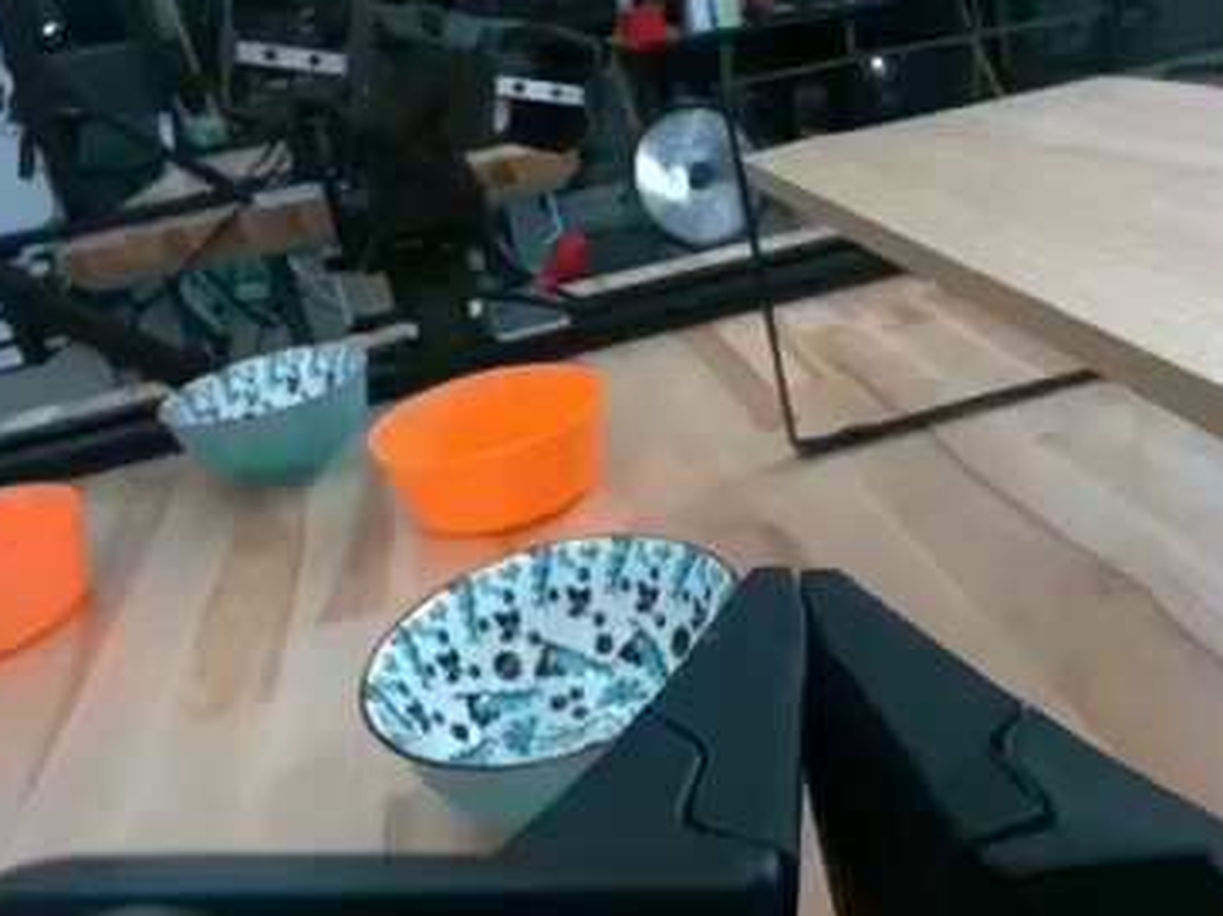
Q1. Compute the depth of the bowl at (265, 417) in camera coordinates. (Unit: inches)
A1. 23.7 inches.

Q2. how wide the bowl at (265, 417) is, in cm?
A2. 10.6 centimeters.

